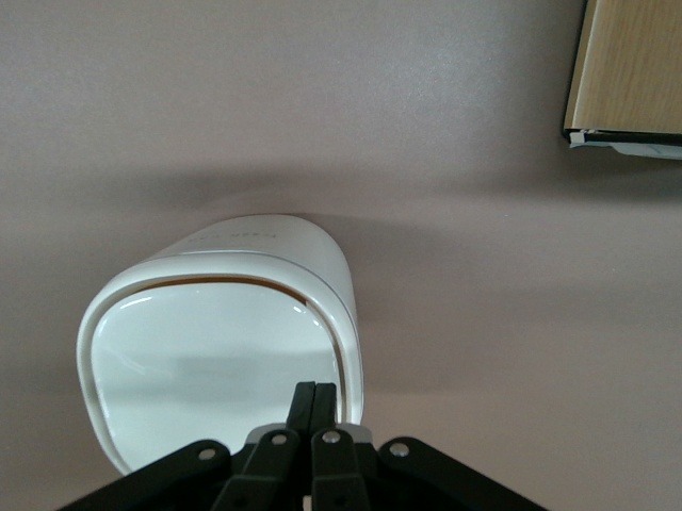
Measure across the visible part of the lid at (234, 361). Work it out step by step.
Actual size ≈ 11.4 cm
Endpoints: (95, 388), (332, 343)
Size in the image = √((332 - 95)² + (388 - 343)²) = 241 px
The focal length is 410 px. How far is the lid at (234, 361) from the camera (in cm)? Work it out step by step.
Depth = focal length × actual size / size in the image = 410 × 11.4 / 241 = 19.4 cm
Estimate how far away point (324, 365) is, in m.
0.186
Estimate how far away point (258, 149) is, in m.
0.290
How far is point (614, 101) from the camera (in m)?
0.257
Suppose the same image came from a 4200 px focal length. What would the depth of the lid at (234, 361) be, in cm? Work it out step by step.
Depth = focal length × actual size / size in the image = 4200 × 11.4 / 241 = 198.7 cm
